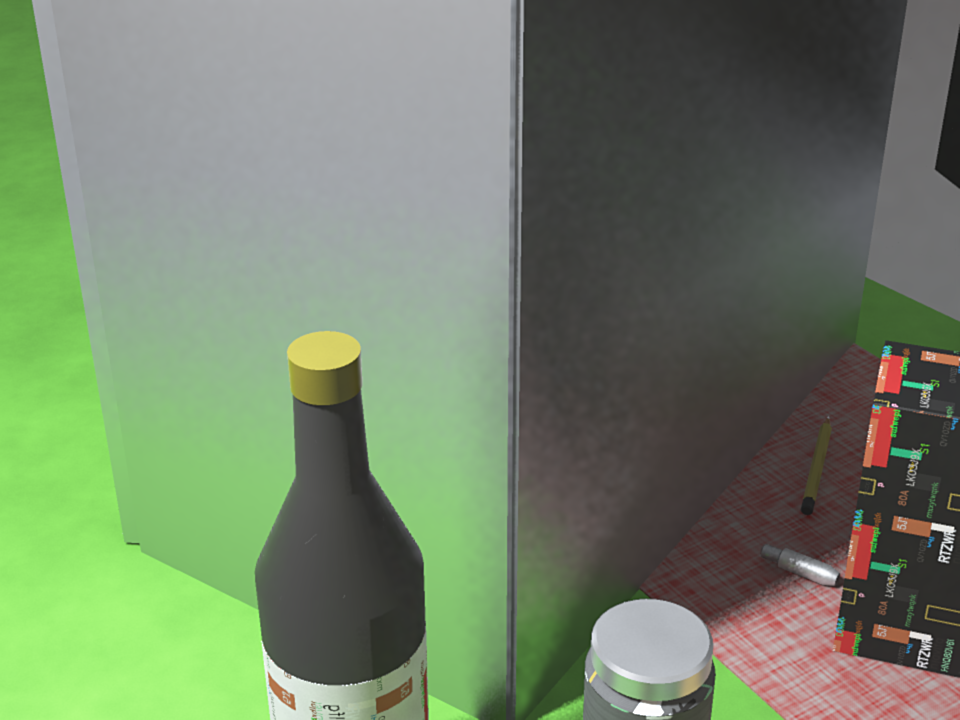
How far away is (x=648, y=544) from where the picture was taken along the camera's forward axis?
926 millimetres

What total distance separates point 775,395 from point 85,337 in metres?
0.55

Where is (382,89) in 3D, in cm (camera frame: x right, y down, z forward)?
(-4.4, -12.2, 67.0)

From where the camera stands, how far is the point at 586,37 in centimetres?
66.5

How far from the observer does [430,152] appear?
0.67 metres

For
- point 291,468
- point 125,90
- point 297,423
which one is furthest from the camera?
point 291,468

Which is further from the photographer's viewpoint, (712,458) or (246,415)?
(712,458)

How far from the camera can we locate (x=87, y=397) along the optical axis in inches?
44.20

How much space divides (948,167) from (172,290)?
625 mm

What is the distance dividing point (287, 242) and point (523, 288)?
0.14 m

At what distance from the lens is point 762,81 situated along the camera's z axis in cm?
85.5

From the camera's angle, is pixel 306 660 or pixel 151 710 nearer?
pixel 306 660

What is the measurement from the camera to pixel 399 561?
2.133ft

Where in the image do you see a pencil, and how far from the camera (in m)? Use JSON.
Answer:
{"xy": [816, 468], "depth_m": 1.027}

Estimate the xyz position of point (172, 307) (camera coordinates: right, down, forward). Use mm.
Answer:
(-172, -29, 831)

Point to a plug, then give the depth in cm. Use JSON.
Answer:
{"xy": [801, 565], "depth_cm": 93.6}

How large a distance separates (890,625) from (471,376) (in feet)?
1.04

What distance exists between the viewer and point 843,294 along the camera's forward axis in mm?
1117

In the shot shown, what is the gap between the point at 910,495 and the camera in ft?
2.67
